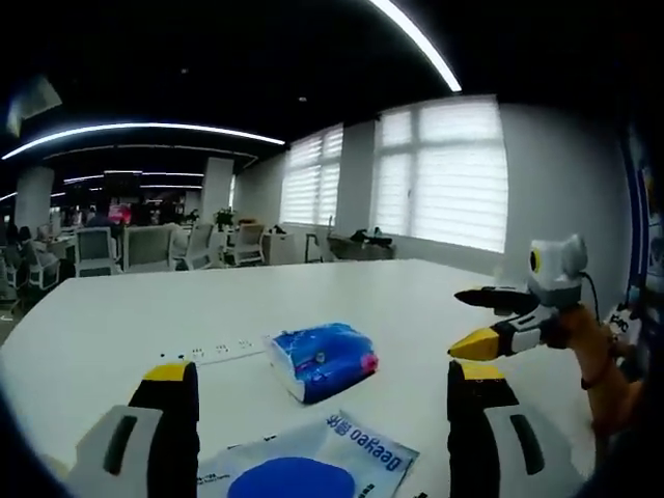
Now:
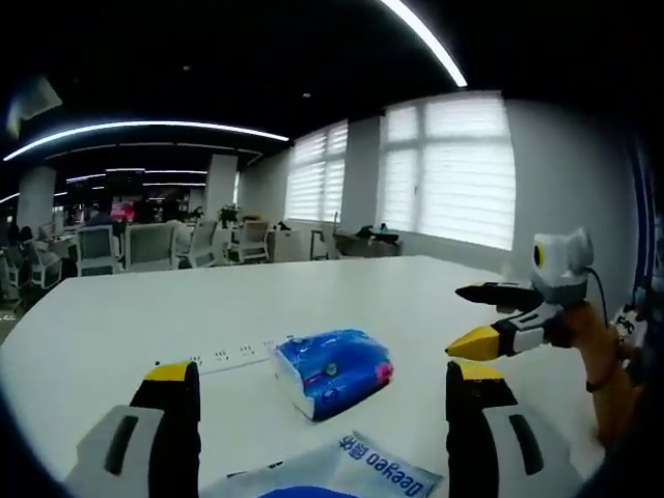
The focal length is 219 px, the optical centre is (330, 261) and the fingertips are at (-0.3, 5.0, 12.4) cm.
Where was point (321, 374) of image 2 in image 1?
[311, 360]
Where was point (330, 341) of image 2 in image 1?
[319, 333]
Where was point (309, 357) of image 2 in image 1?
[301, 345]
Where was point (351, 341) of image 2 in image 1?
[336, 333]
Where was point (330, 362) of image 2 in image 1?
[319, 351]
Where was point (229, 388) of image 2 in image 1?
[228, 377]
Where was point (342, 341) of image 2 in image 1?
[329, 333]
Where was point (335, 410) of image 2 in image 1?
[324, 394]
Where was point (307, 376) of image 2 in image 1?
[299, 362]
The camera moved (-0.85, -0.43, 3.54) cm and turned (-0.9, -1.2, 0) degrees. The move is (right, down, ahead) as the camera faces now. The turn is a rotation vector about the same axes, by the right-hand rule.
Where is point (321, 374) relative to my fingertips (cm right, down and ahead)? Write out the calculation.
Same point in image 1: (311, 360)
Lens distortion: too large to triangulate
Depth ~ 21.6 cm
Right of the camera ~ -1.0 cm
Down from the camera ~ 12.2 cm
Offset = (right, down, depth) - fingertips = (-1.0, 12.2, 21.6) - (-0.3, 5.0, 12.4) = (-0.7, 7.2, 9.2) cm
Between the fingers? no
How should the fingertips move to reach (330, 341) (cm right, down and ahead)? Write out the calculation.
Same point in image 1: (319, 333)
Lens distortion: too large to triangulate
Depth ~ 25.6 cm
Right of the camera ~ -0.1 cm
Down from the camera ~ 9.8 cm
Offset = (right, down, depth) - fingertips = (-0.1, 9.8, 25.6) - (-0.3, 5.0, 12.4) = (0.2, 4.8, 13.2) cm
Between the fingers? no
